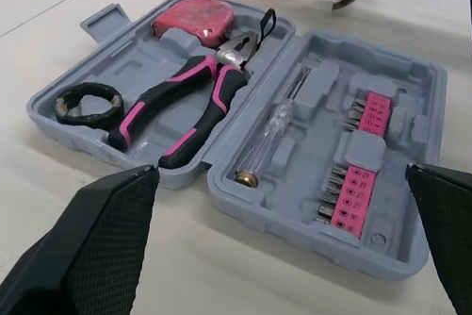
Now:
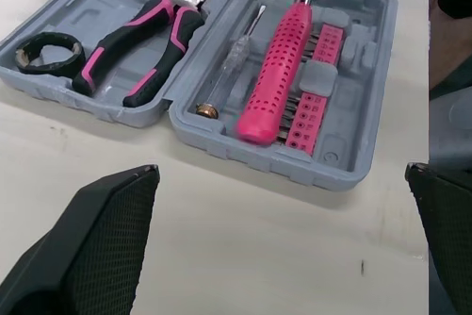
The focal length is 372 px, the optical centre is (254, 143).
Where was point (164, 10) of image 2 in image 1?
[207, 68]
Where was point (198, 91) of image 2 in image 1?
[238, 156]
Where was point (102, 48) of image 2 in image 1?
[142, 103]
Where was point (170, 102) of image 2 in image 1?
[209, 166]
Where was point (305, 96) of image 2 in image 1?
[352, 170]
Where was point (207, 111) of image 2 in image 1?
[247, 179]
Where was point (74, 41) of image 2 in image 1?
[115, 93]
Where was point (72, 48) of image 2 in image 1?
[111, 100]
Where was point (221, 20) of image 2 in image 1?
[265, 82]
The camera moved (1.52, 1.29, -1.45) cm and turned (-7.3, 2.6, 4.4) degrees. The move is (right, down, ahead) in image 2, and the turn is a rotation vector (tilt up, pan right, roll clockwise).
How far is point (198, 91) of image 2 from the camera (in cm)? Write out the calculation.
Match in image 1: (238, 156)
Lens distortion: small
With the camera's turn undone = (238, 156) rotated by (7.3, -2.6, -4.4) degrees = (220, 110)
Disparity in x = 220 - 198 = 22 px
Pixels from centre = 220 - 254 = -34 px
Depth = (focal length * move right - pixels from centre * move ahead) / disparity = (372 * 1.52 - (-34) * (-1.45)) / 22 = (565.44 - 49.3) / 22 = 516.14 / 22 = 23.5 cm
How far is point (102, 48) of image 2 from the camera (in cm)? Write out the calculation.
Match in image 1: (142, 103)
Lens distortion: small
With the camera's turn undone = (142, 103) rotated by (7.3, -2.6, -4.4) degrees = (116, 63)
Disparity in y = 63 - 48 = 15 px
Pixels from centre = 63 - 143 = -80 px
Depth = (focal length * move down - pixels from centre * move ahead) / disparity = (372 * 1.29 - (-80) * (-1.45)) / 15 = (479.88 - 116) / 15 = 363.88 / 15 = 24.3 cm
